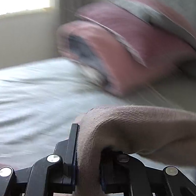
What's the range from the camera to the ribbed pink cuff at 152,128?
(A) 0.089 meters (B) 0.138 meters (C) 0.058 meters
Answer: A
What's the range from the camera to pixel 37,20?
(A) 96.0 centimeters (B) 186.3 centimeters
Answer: B
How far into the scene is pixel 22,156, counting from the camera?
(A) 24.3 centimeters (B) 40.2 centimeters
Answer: B
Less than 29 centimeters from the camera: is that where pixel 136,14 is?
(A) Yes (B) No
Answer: B
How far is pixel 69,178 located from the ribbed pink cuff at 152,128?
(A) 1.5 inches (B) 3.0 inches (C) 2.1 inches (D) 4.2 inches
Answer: C
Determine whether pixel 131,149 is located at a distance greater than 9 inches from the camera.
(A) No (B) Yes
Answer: A
